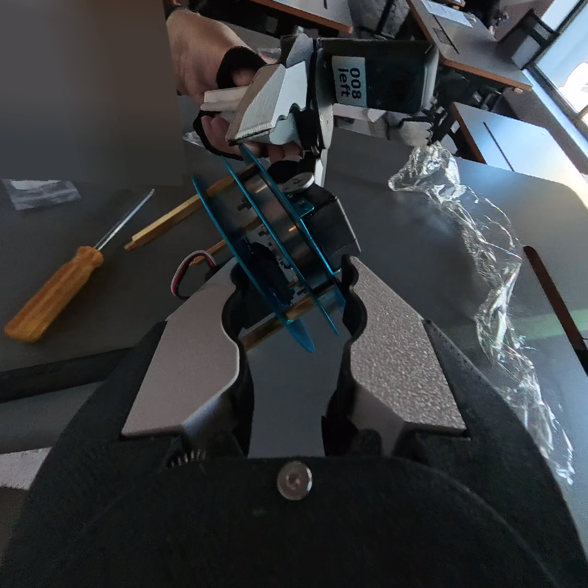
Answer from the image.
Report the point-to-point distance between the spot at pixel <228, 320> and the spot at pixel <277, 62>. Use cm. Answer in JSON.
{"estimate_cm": 15.6}
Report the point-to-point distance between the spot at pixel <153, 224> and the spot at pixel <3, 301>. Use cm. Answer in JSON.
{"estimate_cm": 13.5}
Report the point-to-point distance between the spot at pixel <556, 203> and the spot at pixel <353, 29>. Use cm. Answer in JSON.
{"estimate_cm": 465.8}
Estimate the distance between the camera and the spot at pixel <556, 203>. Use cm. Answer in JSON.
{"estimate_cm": 41.1}
